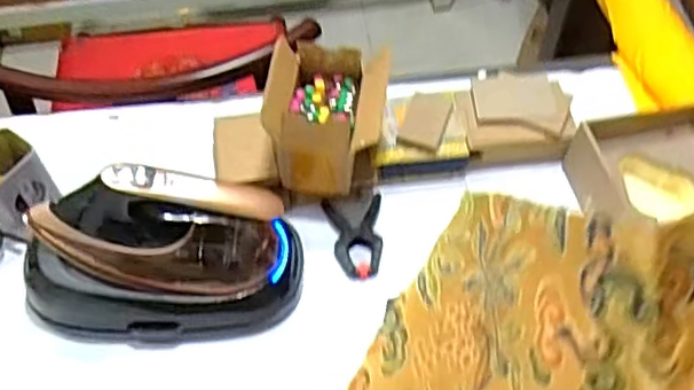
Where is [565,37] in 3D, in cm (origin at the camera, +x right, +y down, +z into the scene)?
(47.7, -34.4, 156.5)

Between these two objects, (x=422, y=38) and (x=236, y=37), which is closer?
(x=236, y=37)

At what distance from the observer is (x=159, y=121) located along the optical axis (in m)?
0.965

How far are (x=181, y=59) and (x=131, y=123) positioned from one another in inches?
18.99

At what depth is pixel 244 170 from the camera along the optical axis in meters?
0.873

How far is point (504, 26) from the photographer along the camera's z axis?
7.054 feet

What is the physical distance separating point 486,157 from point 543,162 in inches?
2.87

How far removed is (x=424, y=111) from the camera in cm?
90.0

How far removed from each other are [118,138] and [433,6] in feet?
4.622

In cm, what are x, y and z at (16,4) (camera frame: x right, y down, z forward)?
(-86.1, -49.7, 186.5)

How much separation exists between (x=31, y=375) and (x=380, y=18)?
1630mm

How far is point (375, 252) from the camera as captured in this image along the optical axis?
84.4cm

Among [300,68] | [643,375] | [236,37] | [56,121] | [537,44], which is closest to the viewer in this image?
[643,375]

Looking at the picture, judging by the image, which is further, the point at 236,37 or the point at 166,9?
the point at 166,9

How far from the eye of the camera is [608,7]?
1.064 meters

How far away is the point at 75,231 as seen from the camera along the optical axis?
0.721m

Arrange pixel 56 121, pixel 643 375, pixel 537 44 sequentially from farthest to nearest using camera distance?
pixel 537 44
pixel 56 121
pixel 643 375

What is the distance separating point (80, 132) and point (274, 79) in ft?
1.048

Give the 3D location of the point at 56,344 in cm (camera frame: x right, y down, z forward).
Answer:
(-32.9, 16.9, 81.1)

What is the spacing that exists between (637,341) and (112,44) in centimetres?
136.0

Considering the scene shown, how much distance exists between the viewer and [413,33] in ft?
7.254

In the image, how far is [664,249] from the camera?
13.1 centimetres
